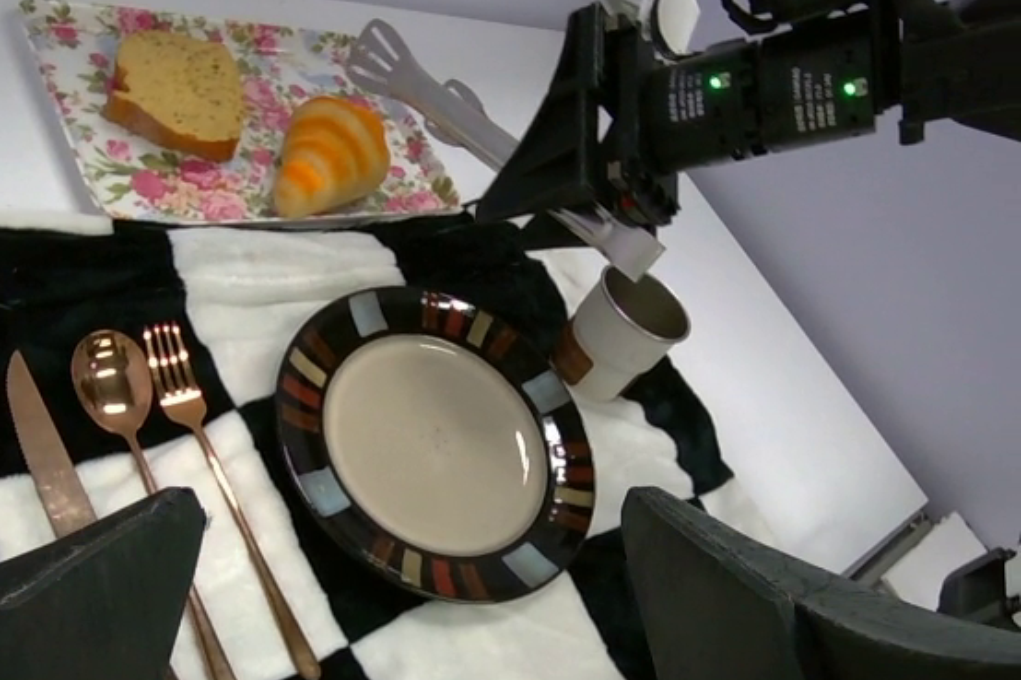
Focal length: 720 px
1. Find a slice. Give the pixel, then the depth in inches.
column 177, row 91, 19.7 in
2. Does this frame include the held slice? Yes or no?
no
